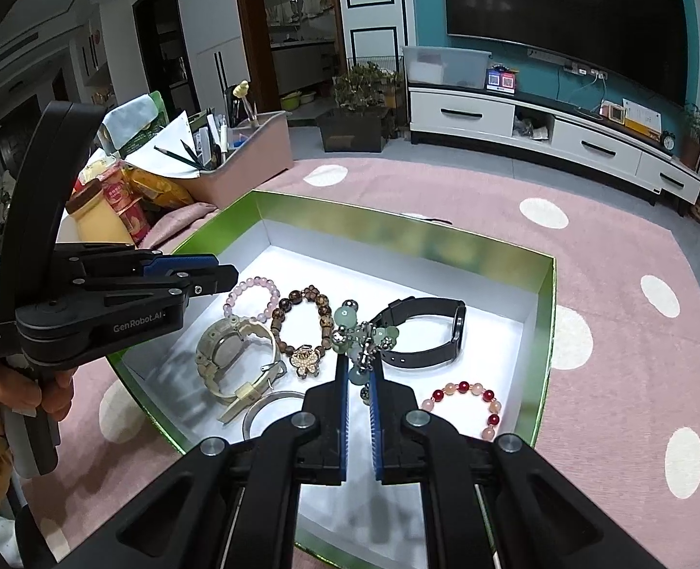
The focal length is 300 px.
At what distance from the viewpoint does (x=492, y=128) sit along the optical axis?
4.507ft

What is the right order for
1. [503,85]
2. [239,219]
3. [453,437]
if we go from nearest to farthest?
[453,437] → [239,219] → [503,85]

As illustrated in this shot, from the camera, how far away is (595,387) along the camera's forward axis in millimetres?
164

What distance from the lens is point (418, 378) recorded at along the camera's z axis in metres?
0.200

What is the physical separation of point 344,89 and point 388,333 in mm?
1955

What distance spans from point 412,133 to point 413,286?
1693 millimetres

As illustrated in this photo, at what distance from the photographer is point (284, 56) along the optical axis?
233.9 centimetres

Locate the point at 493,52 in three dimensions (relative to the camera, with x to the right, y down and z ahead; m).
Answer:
(0.864, -1.426, 1.255)

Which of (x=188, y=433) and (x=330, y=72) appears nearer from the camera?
(x=188, y=433)

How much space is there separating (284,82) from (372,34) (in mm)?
1420

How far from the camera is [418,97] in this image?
142.2 centimetres

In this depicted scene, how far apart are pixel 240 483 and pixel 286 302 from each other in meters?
0.204

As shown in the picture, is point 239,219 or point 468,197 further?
point 468,197

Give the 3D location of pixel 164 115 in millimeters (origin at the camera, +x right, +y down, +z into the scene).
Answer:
(-424, -380, 499)

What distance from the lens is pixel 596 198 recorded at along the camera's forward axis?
3.730 ft

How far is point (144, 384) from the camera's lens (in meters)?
0.209

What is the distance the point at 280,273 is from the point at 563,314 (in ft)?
0.903

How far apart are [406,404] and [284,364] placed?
0.468 ft

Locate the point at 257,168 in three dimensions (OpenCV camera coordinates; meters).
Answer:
(-0.149, -0.186, 0.437)

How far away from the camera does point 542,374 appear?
12.0 cm

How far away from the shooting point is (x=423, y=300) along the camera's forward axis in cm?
22.3

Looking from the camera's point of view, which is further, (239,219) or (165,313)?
(239,219)

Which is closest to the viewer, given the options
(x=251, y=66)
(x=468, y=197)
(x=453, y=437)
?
(x=453, y=437)
